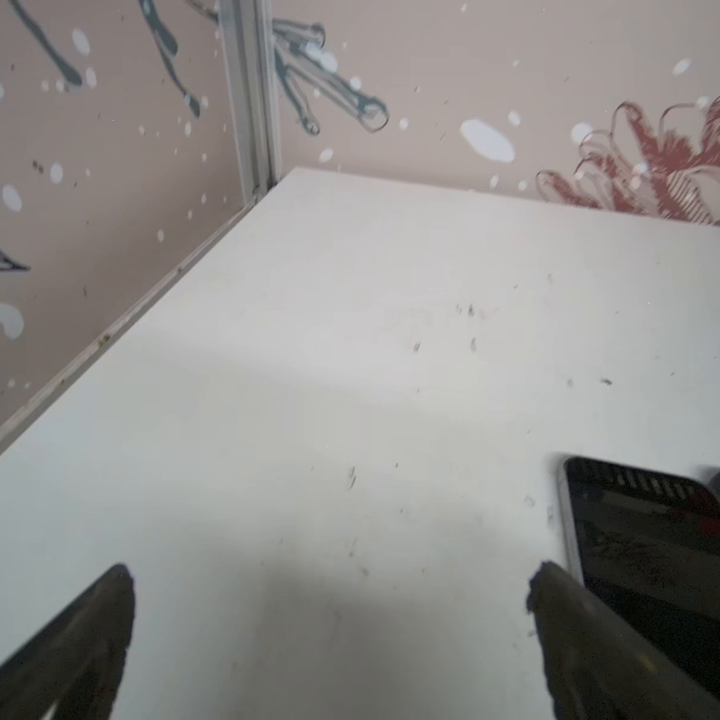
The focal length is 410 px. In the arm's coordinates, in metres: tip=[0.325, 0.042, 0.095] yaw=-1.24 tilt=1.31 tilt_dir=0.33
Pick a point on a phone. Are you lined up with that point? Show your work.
Phone: pixel (651, 543)
Where the gripper would land if it went straight down: (325, 682)
Gap right in the picture ≈ 0.146 m
Gap up in the picture ≈ 0.044 m
Picture right, in the arm's axes = (cos(yaw), sin(yaw)) = (cos(-1.24), sin(-1.24)) = (0.325, -0.946)
Picture up, in the arm's axes = (-sin(yaw), cos(yaw)) = (0.946, 0.325)
Move = gap right * picture right + gap up * picture up = 0.146 * (0.325, -0.946) + 0.044 * (0.946, 0.325) = (0.089, -0.124) m
New position = tip + move = (0.325, 0.042) + (0.089, -0.124) = (0.414, -0.082) m
Length of the move = sqrt(0.089^2 + (-0.124)^2) = 0.153 m
Lined up (within 0.02 m)? 0.153 >= 0.02, so no
